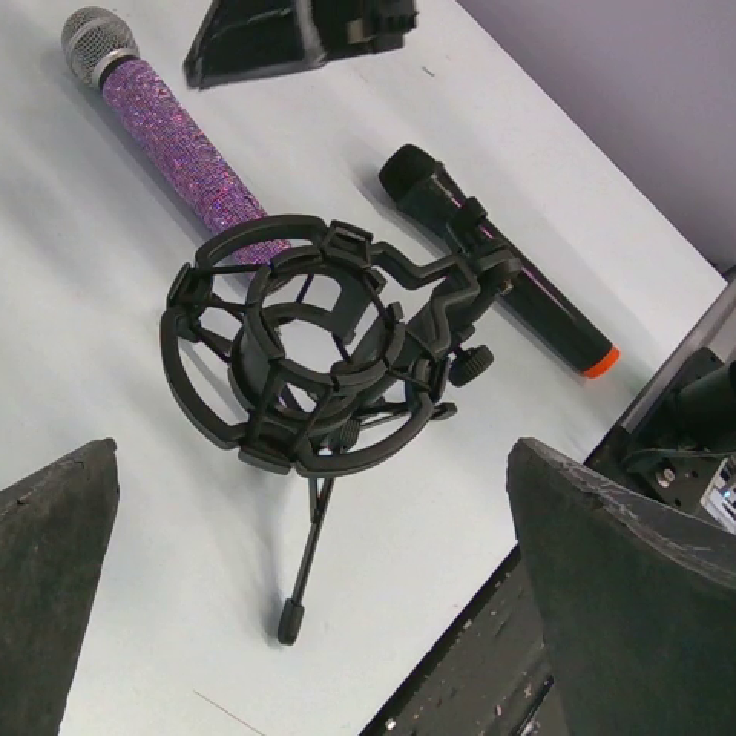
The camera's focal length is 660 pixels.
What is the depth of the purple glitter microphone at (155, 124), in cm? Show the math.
Actual size ≈ 3.9 cm
Opposite edges: (135, 140), (181, 106)
Size in pixels = √((181 - 135)² + (140 - 106)²) = 57 px
Distance = focal length · actual size / size in pixels = 660 · 3.9 / 57 = 45.2 cm
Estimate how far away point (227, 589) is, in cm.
34.8
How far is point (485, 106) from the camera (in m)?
0.69
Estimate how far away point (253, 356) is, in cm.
21.0
